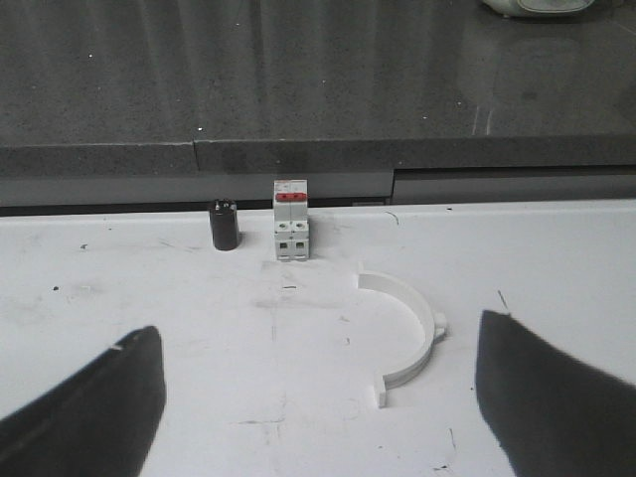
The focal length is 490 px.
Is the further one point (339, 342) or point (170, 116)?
point (170, 116)

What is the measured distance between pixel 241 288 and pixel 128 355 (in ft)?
1.30

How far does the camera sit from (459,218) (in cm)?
58.0

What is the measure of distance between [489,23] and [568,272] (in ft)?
1.68

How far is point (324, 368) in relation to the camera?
418 mm

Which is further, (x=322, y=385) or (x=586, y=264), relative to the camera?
(x=586, y=264)

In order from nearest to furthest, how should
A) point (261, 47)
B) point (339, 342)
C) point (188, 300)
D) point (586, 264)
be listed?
point (339, 342) → point (188, 300) → point (586, 264) → point (261, 47)

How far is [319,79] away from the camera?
2.162ft

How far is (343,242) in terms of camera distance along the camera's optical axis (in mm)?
544

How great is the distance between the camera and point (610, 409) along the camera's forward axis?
0.07 meters

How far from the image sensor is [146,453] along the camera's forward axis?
0.11 m

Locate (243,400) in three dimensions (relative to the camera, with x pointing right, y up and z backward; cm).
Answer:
(-5.7, -13.9, -39.3)

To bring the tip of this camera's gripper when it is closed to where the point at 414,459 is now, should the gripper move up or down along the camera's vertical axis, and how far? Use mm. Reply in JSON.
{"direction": "down", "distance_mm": 136}

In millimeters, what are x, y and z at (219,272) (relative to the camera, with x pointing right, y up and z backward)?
(-99, -47, -507)

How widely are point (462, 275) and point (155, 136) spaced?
359 mm

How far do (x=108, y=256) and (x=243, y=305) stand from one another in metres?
0.17

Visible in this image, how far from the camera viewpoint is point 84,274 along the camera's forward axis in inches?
19.87

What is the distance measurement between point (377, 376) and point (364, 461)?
63 millimetres

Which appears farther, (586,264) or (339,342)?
(586,264)

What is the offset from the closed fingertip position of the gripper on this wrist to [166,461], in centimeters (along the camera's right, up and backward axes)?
(-11.0, -13.7, -23.9)

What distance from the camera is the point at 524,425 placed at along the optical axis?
0.10m

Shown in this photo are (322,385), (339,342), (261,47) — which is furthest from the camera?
(261,47)

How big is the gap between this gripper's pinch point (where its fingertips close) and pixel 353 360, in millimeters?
320

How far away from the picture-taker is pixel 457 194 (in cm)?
60.4

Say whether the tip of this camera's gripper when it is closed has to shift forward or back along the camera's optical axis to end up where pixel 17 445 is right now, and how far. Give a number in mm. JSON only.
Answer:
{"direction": "back", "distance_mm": 47}

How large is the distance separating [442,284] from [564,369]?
1.373ft

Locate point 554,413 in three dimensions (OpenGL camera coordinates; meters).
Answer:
(0.041, -0.032, -0.086)
